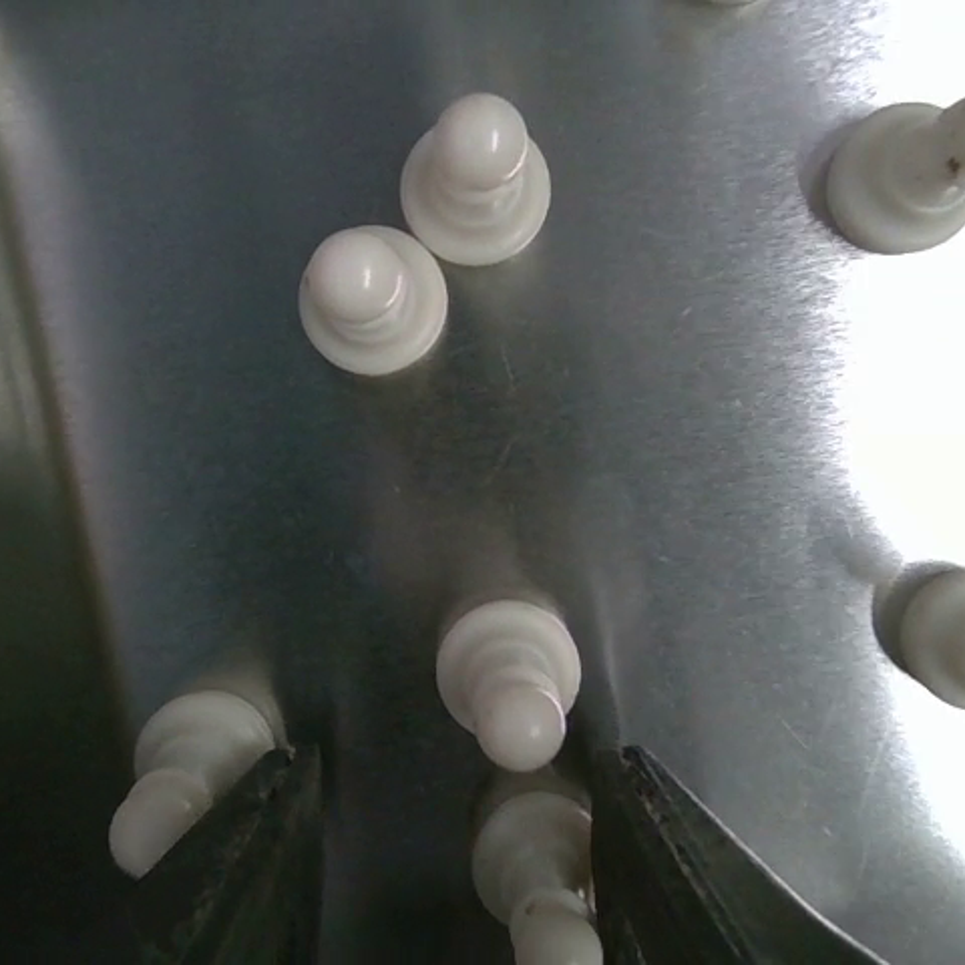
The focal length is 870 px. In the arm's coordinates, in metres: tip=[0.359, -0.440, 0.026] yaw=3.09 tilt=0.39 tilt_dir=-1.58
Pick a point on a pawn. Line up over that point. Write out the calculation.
Pawn: at (915, 161)
Where the gripper would land: (455, 780)
Gap right in the picture ≈ 0.048 m
Gap up in the picture ≈ 0.067 m
Picture right, in the arm's axes = (cos(yaw), sin(yaw)) = (cos(3.09), sin(3.09)) = (-0.999, 0.052)
Picture up, in the arm's axes = (-sin(yaw), cos(yaw)) = (-0.052, -0.999)
Move = gap right * picture right + gap up * picture up = 0.048 * (-0.999, 0.052) + 0.067 * (-0.052, -0.999) = (-0.051, -0.064) m
Goal = tip + move = (0.359, -0.440) + (-0.051, -0.064) = (0.308, -0.504) m
Length of the move = sqrt((-0.051)^2 + (-0.064)^2) = 0.082 m
Lined up before moving (within 0.02 m)? 0.082 >= 0.02, so no
